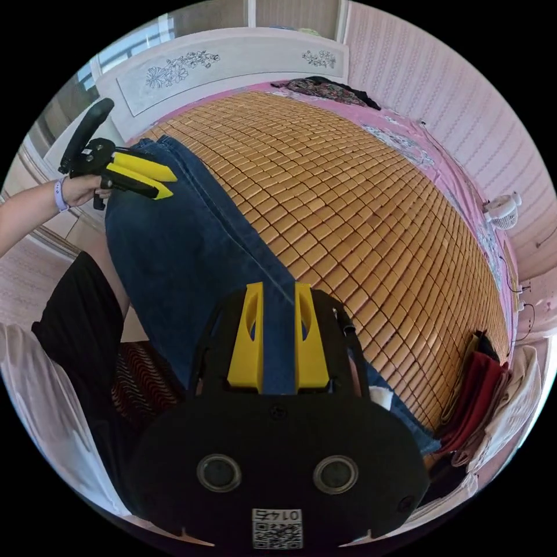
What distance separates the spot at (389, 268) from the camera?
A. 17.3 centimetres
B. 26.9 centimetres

B. 26.9 centimetres

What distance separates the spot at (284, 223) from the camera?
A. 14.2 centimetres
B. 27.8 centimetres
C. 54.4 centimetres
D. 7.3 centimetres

B. 27.8 centimetres

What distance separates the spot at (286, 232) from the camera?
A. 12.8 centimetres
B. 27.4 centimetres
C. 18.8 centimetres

B. 27.4 centimetres

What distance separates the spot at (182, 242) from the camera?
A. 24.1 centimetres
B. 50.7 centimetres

A. 24.1 centimetres

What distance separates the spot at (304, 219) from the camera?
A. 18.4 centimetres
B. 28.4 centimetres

B. 28.4 centimetres

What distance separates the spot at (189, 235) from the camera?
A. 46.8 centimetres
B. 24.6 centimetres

B. 24.6 centimetres

